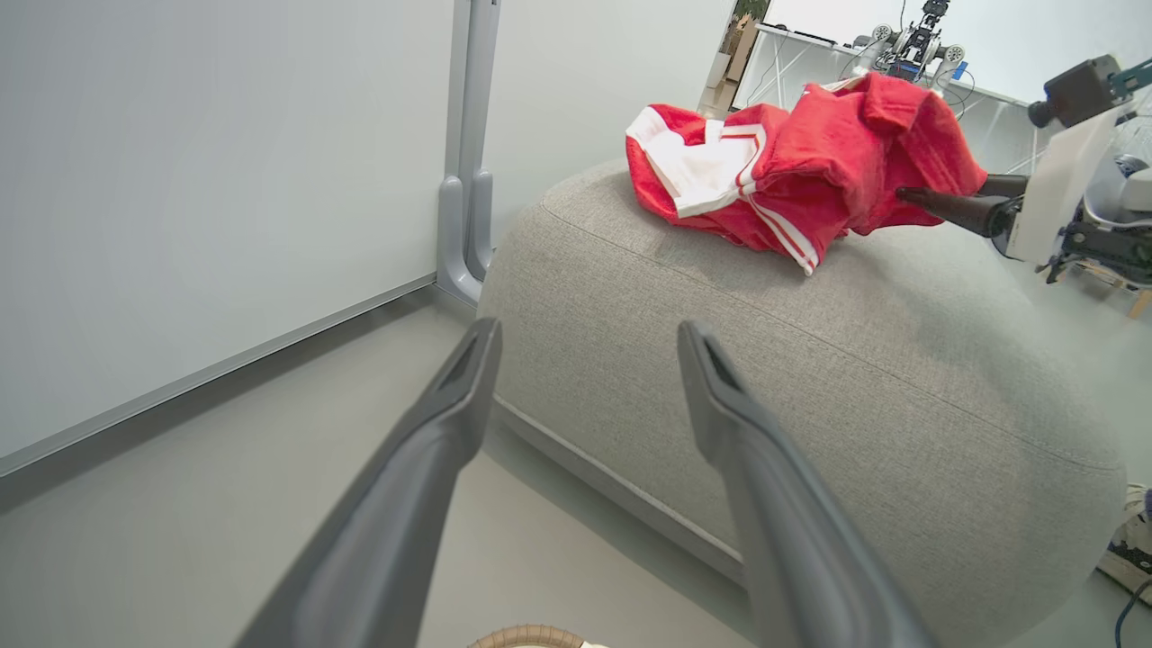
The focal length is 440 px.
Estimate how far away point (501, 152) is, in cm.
71.8
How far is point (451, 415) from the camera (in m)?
0.08
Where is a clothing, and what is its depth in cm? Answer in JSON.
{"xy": [774, 178], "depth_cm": 30.0}
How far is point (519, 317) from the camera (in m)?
0.42
